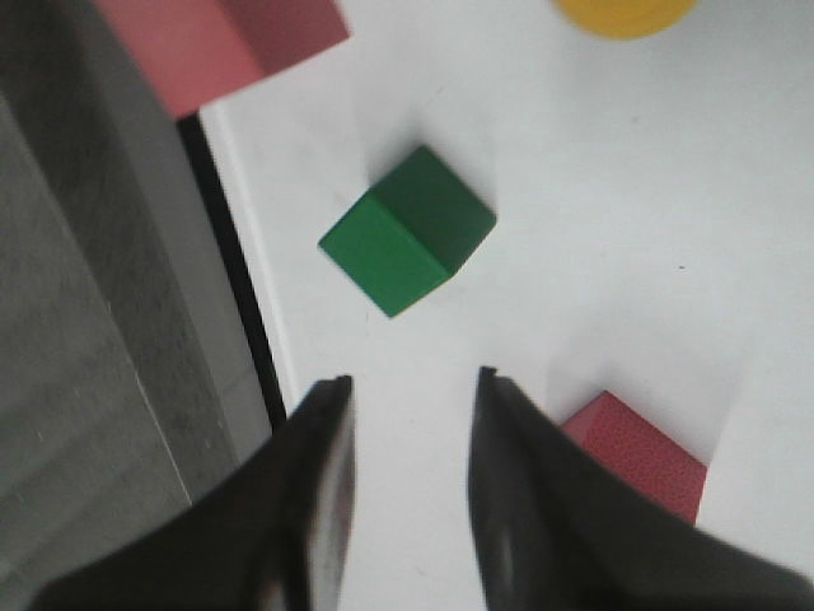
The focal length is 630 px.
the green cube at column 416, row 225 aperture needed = 6.1 centimetres.
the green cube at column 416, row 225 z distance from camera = 24.1 centimetres.
